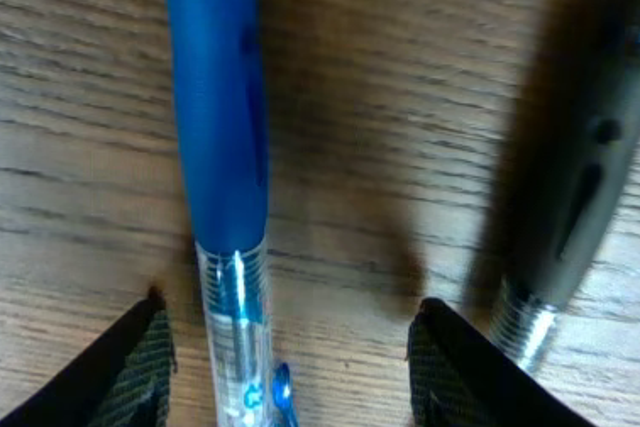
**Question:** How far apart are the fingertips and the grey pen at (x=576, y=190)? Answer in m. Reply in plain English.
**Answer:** approx 0.051 m

